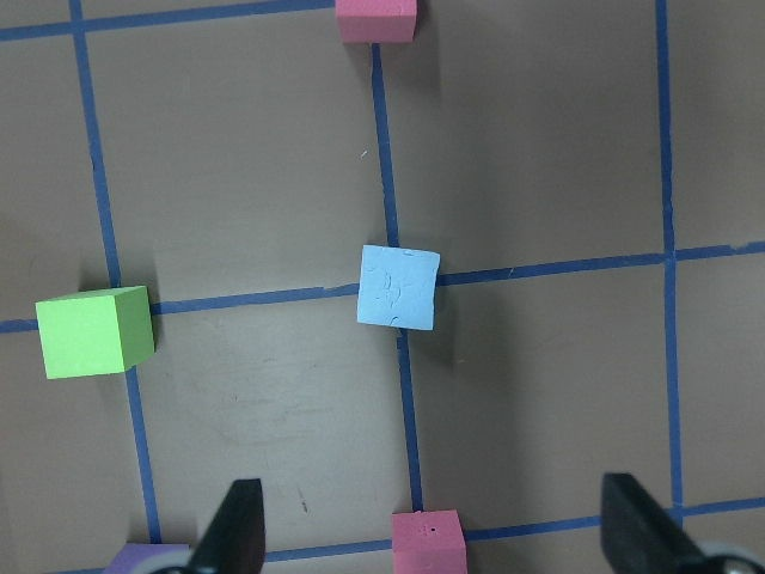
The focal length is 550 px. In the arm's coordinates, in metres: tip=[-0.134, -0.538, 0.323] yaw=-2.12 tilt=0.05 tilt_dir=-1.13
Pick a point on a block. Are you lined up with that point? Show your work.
Block: pixel (93, 331)
Going straight down, the gripper lands at: (392, 329)
Error right in the image ~ -0.227 m
Error up in the image ~ 0.013 m
Image right, in the arm's axes = (cos(yaw), sin(yaw)) = (cos(-2.12), sin(-2.12)) = (-0.522, -0.853)
Image up, in the arm's axes = (-sin(yaw), cos(yaw)) = (0.853, -0.522)
Move = error right * image right + error up * image up = -0.227 * (-0.522, -0.853) + 0.013 * (0.853, -0.522) = (0.130, 0.187) m
Goal = tip + move = (-0.134, -0.538) + (0.130, 0.187) = (-0.004, -0.351) m
Length of the move = sqrt(0.130**2 + 0.187**2) = 0.228 m
Lined up (within 0.02 m)? 0.228 >= 0.02, so no
